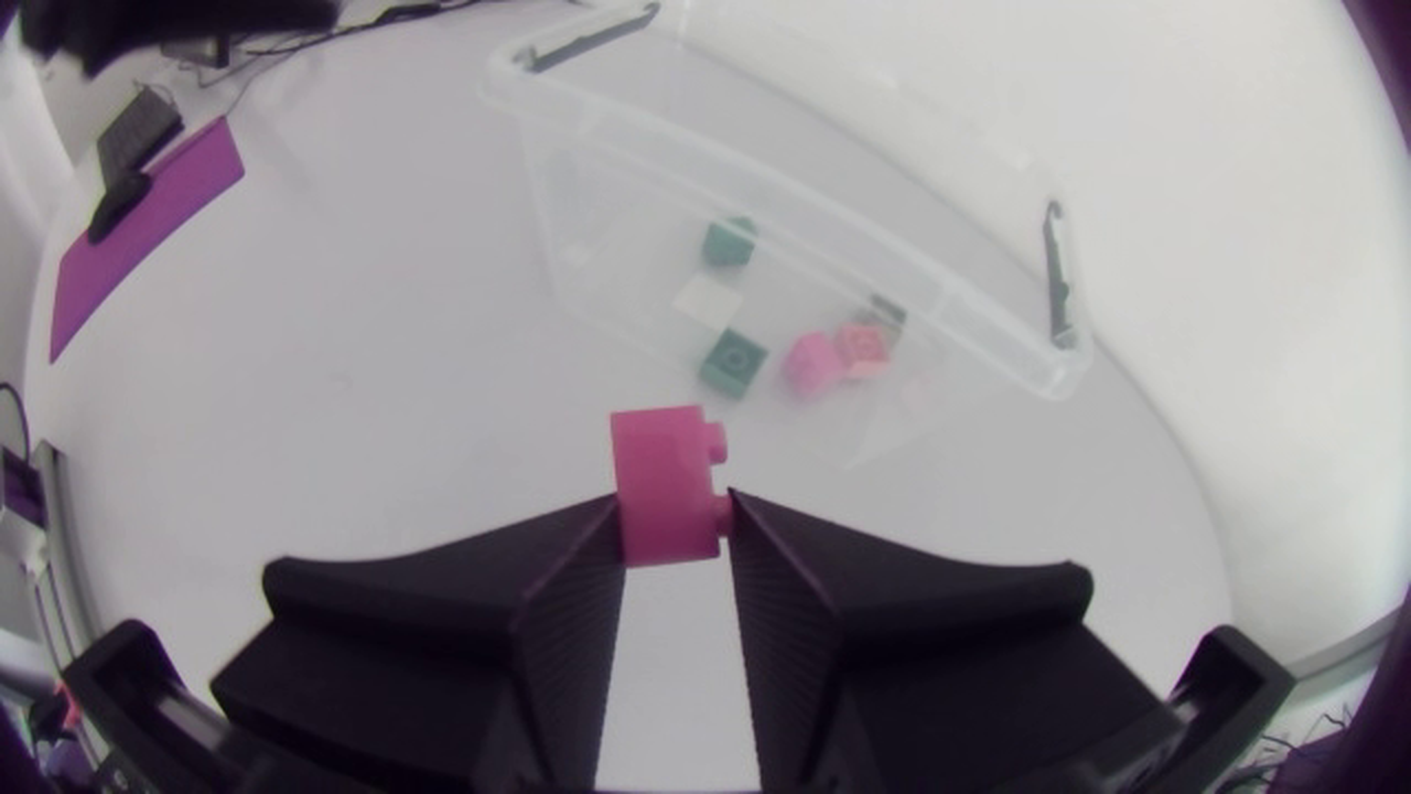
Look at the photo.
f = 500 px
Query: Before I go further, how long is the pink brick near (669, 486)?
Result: 3.0 cm.
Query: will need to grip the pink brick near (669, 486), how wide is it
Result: 1.8 cm.
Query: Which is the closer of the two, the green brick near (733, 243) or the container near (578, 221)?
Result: The green brick.
